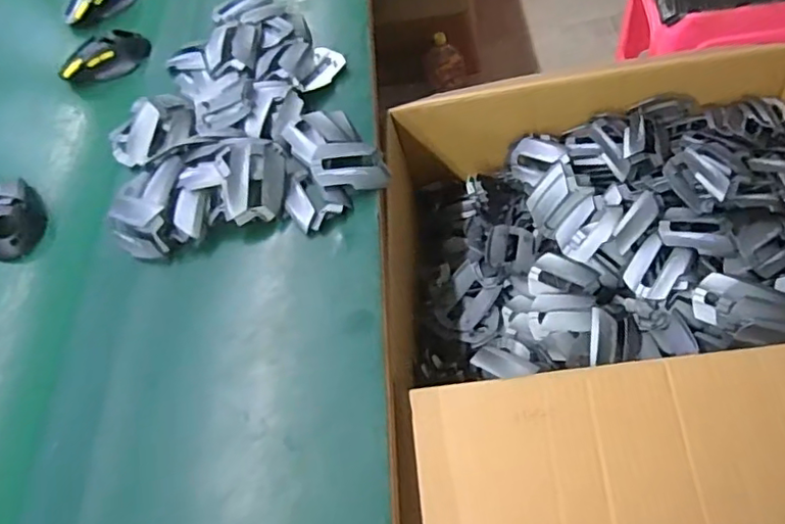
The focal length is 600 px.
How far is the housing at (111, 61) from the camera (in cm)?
79.5
